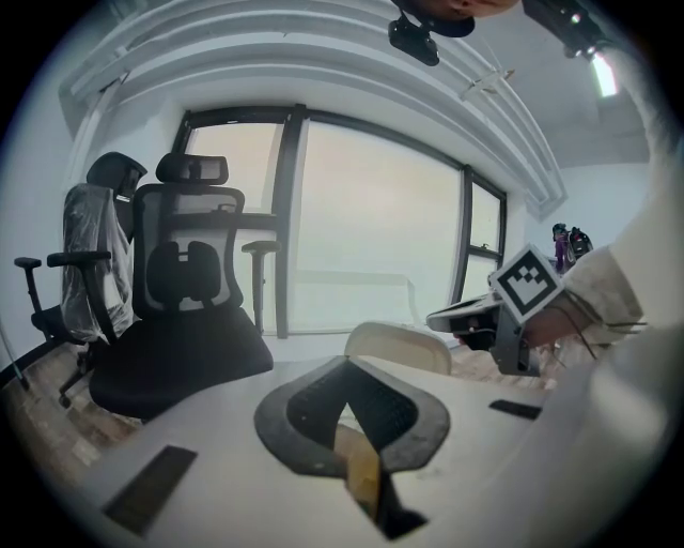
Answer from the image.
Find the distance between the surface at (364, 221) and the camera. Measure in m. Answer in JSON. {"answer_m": 1.193}
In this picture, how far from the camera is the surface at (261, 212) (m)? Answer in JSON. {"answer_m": 0.987}
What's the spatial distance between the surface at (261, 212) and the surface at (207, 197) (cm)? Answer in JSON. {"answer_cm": 43.0}
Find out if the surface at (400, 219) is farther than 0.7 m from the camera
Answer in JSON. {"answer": true}
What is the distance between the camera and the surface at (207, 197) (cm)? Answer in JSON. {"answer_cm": 56.7}
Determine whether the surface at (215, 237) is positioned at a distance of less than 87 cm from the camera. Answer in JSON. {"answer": true}
